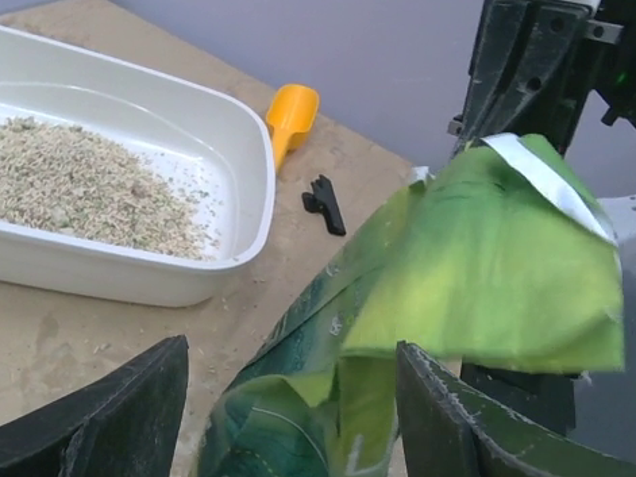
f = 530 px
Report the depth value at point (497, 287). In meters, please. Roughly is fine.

0.16m

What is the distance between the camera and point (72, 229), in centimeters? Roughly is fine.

45cm

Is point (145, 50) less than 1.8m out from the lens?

yes

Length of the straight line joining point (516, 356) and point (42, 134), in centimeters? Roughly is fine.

51cm

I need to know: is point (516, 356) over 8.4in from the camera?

no

